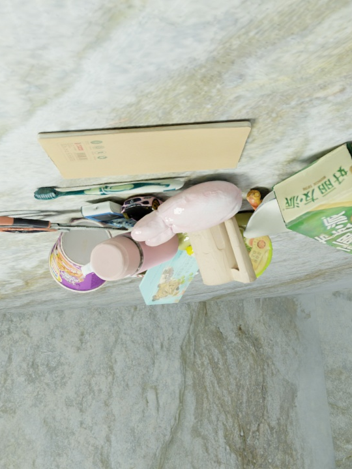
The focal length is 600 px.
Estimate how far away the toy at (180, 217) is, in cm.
82.2
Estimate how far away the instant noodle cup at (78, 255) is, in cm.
97.4
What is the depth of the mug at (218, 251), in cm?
92.7
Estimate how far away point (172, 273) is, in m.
1.129
